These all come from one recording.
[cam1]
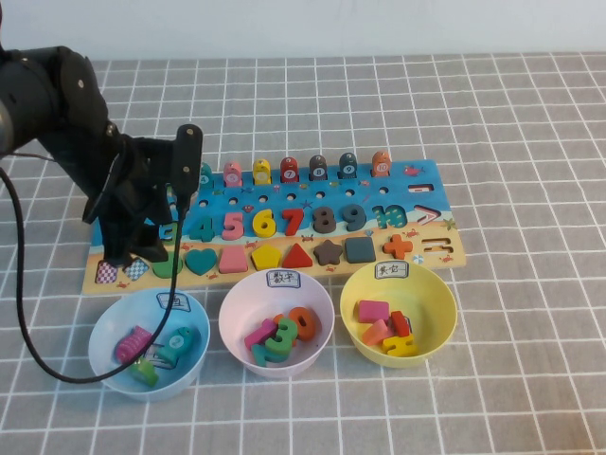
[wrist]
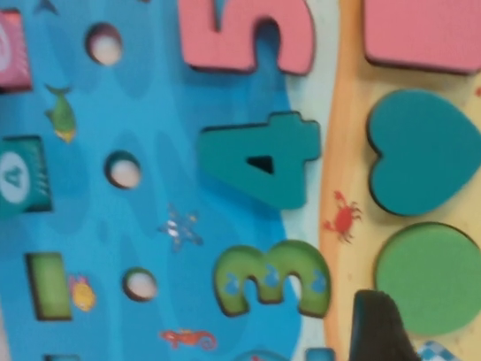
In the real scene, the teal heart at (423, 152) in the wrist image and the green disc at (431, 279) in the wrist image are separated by 0.040 m, point to point.
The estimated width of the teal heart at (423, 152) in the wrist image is 0.035 m.
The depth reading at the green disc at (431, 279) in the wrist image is 0.169 m.
